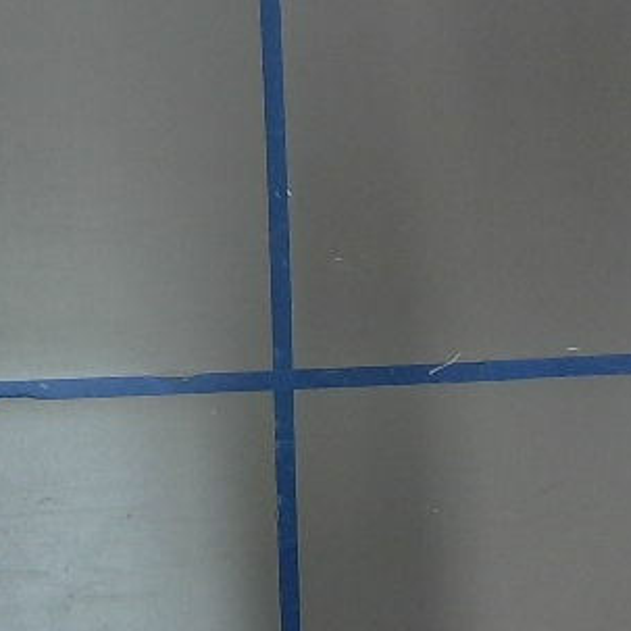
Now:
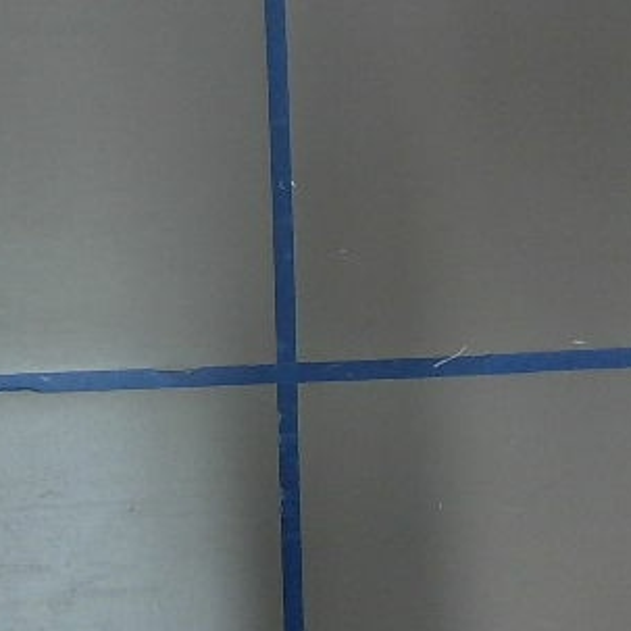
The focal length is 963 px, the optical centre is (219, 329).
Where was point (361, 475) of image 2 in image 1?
[357, 481]
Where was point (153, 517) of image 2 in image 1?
[151, 523]
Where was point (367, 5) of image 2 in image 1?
[362, 16]
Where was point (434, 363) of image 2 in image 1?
[429, 369]
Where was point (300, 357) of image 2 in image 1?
[297, 363]
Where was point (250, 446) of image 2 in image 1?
[248, 452]
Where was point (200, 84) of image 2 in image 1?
[197, 94]
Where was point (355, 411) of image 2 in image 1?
[351, 417]
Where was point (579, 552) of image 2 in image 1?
[574, 557]
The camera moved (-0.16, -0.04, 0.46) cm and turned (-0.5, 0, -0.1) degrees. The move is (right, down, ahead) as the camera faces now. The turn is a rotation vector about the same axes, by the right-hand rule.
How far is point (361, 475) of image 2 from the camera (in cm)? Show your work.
Same point in image 1: (357, 481)
Lens distortion: small
With the camera's turn undone = (357, 481) rotated by (0.5, 0, 0.1) degrees = (357, 473)
Parallax in x = 357 − 361 = -4 px, too small to triangulate
Estimated depth ≈ 48.0 cm
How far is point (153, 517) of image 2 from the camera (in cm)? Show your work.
Same point in image 1: (151, 523)
Lens distortion: small
With the camera's turn undone = (151, 523) rotated by (0.5, 0, 0.1) degrees = (151, 514)
Parallax in y = 514 − 517 = -3 px, too small to triangulate
Estimated depth ≈ 47.9 cm
